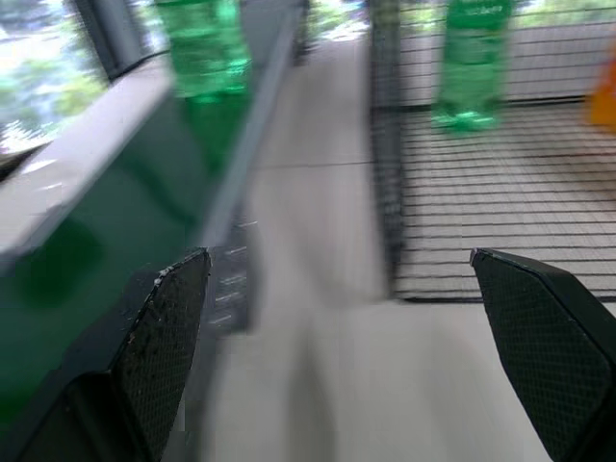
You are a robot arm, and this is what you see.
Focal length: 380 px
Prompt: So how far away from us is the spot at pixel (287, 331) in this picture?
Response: About 0.212 m.

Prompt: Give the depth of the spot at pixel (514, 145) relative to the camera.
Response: Depth: 0.342 m.

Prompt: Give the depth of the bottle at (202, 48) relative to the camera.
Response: Depth: 0.294 m.

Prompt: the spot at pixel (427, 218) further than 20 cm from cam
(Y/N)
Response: Y.

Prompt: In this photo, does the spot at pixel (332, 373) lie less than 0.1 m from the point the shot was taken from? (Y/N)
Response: N.

